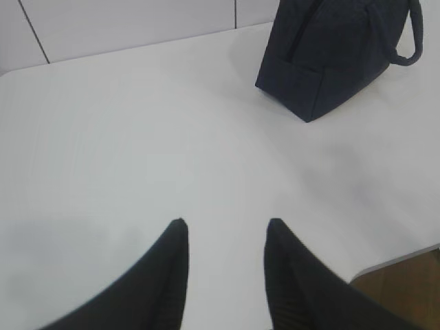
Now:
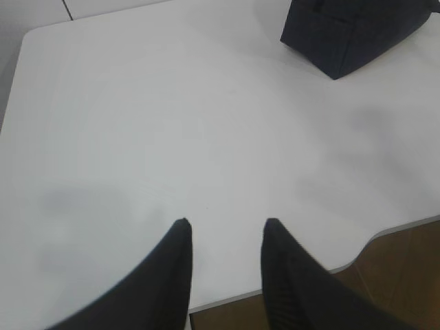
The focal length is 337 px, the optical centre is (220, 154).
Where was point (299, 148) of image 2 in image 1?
[278, 189]
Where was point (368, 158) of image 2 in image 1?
[343, 198]
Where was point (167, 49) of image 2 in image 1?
[145, 93]
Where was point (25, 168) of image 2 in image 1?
out of view
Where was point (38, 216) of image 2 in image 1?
[13, 269]
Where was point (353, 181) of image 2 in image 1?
[331, 221]
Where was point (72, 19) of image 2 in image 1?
[49, 62]
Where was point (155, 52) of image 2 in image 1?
[134, 96]
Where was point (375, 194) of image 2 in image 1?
[352, 235]
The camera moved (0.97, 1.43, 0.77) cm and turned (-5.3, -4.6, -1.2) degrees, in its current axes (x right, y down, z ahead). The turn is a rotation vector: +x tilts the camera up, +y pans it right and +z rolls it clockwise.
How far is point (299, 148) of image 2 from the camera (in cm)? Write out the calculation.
Same point in image 1: (278, 189)
Lens distortion: small
With the camera's turn undone = (278, 189) rotated by (5.3, 4.6, 1.2) degrees = (305, 160)
Parallax in y = 160 − 148 = 12 px
Pixels from centre = 160 − 154 = 6 px
Depth = (focal length × move down − pixels from centre × move ahead) / parallax = (337 × 1.43 − 6 × 0.77) / 12 = (481.91 − 4.62) / 12 = 477.29 / 12 = 39.8 cm
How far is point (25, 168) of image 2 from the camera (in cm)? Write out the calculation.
Same point in image 1: out of view, so can't triangulate
Depth by eye ≈ 42.1 cm
